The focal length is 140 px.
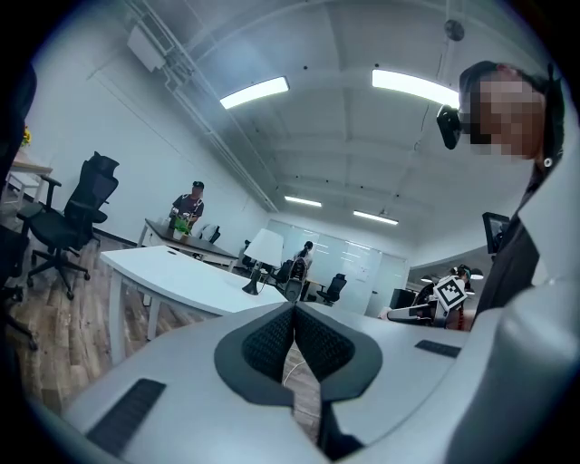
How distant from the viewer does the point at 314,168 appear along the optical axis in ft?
12.966

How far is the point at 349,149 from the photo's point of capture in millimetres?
2832

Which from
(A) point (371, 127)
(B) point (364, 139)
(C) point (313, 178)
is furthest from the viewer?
(C) point (313, 178)

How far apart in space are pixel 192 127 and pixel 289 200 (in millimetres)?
4294

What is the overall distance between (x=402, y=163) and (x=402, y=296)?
2.985 metres

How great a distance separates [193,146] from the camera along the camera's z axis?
99.08 inches

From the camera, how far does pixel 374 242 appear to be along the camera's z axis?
4.251 metres

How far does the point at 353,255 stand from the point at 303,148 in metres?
3.634

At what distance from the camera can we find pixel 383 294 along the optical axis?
366.7 cm

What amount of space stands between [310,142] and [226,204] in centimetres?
296.8

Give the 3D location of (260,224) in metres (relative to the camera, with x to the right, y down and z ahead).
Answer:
(-1.330, -0.403, 5.688)

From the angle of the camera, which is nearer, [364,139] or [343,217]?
[364,139]

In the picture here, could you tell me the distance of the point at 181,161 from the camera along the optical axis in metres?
2.397

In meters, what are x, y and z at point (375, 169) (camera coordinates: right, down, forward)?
(2.122, -1.650, 2.976)

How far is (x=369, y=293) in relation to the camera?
3.788 metres

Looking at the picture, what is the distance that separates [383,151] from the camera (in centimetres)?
243.1

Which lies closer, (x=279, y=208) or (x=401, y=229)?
(x=401, y=229)

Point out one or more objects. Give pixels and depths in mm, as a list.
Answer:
- lamp [264,252]: 711 mm
